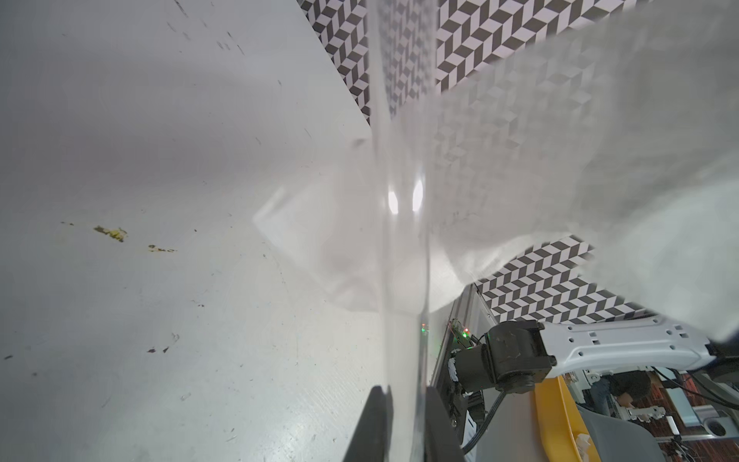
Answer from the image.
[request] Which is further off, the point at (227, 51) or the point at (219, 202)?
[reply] point at (227, 51)
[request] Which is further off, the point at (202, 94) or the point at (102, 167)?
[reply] point at (202, 94)
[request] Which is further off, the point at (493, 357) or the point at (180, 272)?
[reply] point at (493, 357)
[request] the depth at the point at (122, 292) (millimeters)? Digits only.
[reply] 165
